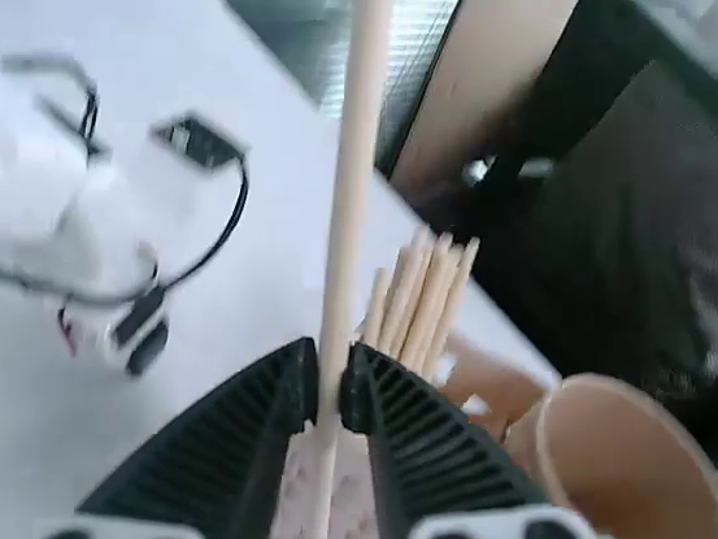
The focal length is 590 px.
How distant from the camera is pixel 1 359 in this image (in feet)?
1.079

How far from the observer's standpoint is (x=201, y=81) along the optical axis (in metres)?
0.573

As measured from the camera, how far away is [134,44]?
22.38 inches

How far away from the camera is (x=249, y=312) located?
41.8cm

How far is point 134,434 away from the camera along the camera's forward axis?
1.087ft

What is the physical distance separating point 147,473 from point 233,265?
0.358m

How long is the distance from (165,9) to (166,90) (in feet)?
0.489

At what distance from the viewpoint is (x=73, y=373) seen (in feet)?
1.116

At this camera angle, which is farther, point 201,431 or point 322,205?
point 322,205

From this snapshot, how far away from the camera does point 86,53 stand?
52.9 centimetres

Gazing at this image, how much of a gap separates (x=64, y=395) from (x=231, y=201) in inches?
8.01

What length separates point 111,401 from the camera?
338 mm

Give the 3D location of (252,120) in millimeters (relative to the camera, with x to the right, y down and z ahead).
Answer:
(-103, -145, 567)

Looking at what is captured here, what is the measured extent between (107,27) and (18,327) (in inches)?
13.96

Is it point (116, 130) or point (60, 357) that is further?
point (116, 130)

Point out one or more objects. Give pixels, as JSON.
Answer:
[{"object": "chopstick", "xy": [357, 151]}]

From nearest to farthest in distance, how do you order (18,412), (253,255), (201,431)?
(201,431) < (18,412) < (253,255)

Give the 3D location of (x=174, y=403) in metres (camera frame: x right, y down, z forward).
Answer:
(-0.111, 0.080, 0.353)
